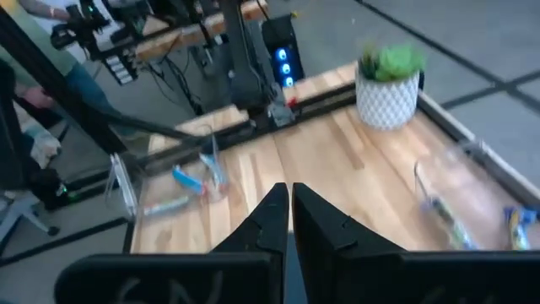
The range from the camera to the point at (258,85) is 0.639 m.
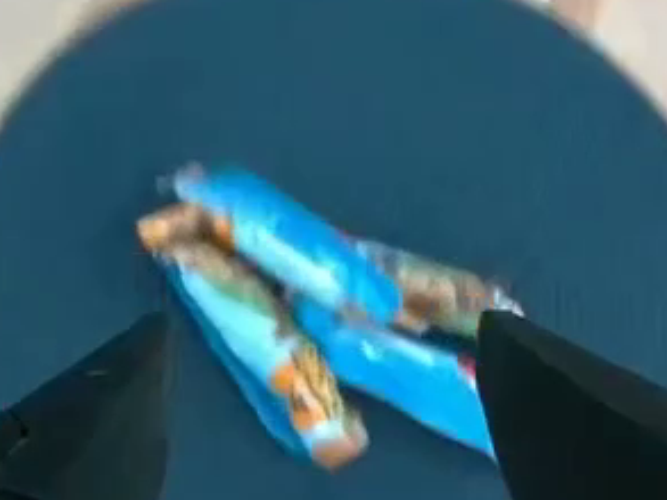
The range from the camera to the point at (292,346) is 0.311 m.
